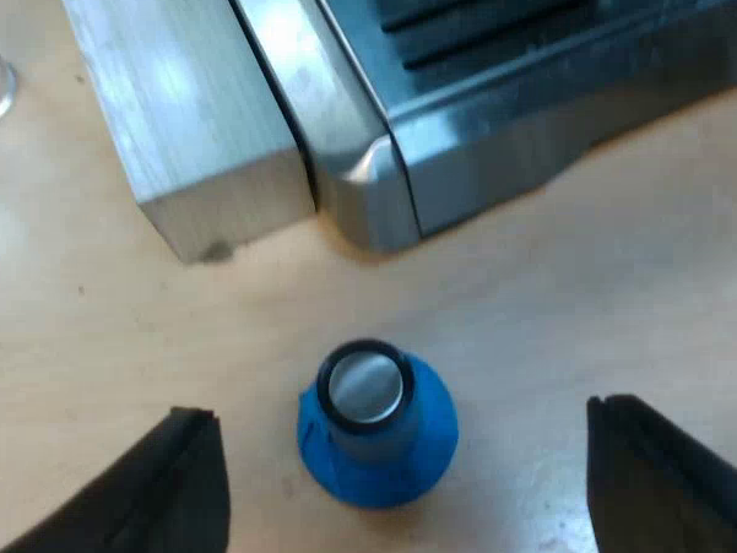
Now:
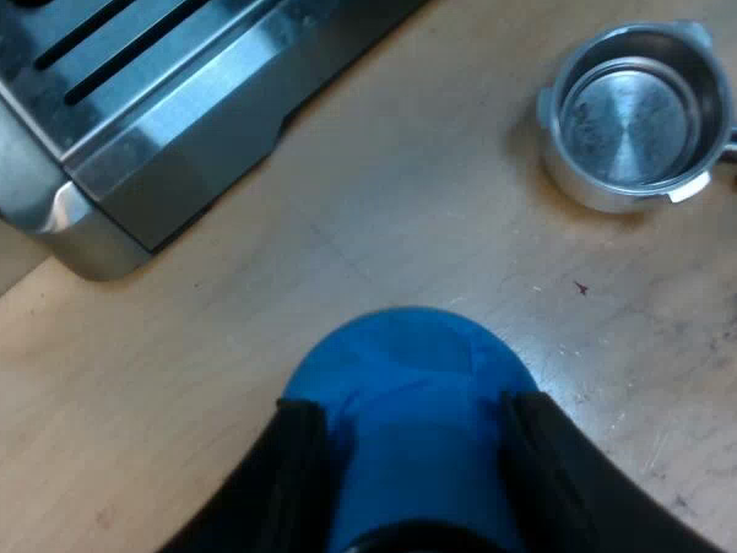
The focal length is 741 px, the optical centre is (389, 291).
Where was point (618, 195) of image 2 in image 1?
out of view
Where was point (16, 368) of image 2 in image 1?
[250, 310]
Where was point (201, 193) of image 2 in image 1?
[484, 193]
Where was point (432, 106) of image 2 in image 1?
[724, 180]
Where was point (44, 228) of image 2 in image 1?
[348, 176]
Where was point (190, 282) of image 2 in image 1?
[435, 280]
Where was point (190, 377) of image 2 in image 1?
hidden
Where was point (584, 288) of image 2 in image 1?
out of view
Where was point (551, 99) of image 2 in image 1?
out of view
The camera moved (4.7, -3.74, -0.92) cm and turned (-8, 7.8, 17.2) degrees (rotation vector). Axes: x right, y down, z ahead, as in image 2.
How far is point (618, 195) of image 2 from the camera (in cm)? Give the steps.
Match in image 1: out of view, so can't triangulate
Estimated depth ~ 25.0 cm
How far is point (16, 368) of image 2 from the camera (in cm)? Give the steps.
Match in image 1: (250, 310)
Lens distortion: small
With the camera's turn undone = (250, 310) rotated by (8, -7.8, -17.2) degrees = (140, 264)
Disparity in x = 140 - 16 = 124 px
Pixels from centre = 140 - 389 = -249 px
Depth = (focal length * move right - pixels from centre * move ahead) / disparity = (741 * 4.7 - (-249) * (-0.92)) / 124 = (3482.7 - 229.08) / 124 = 3253.62 / 124 = 26.2 cm
